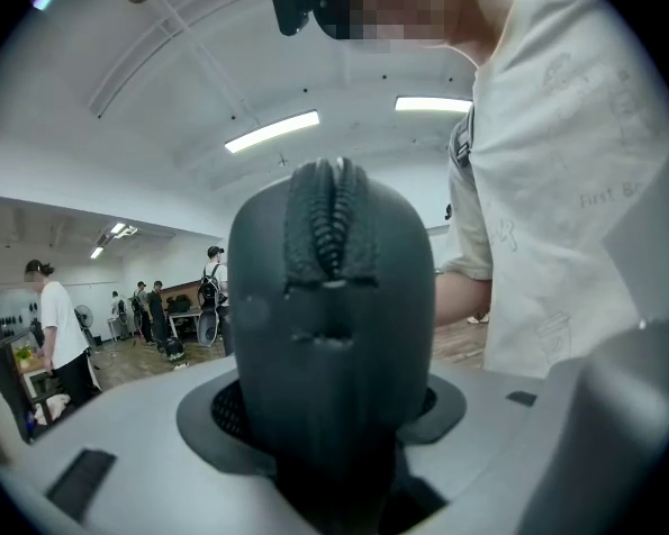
<question>closer one? the point at (186, 143) / the point at (442, 152)</question>
<answer>the point at (186, 143)</answer>
<question>Is the camera more than 1.9m away from the point at (371, 137)?</question>
<answer>yes</answer>
<question>So how far is the point at (226, 190) from the point at (370, 221) in m?</question>
<answer>4.09m</answer>
<question>is the point at (433, 168) further away than 2m from cam</question>
<answer>yes</answer>
<question>Check whether the distance from the camera to the point at (298, 114) exceeds 3m.</question>
<answer>no</answer>
<question>Quick one: the point at (370, 221) nearer the lens than the point at (226, 190)?</question>
<answer>yes</answer>
<question>Please determine how far apart the point at (186, 143) and the point at (433, 168) are. Answer in m.</question>
<answer>4.45m</answer>
<question>How far is the point at (442, 152) from the point at (371, 137) in m?</question>
<answer>1.63m</answer>
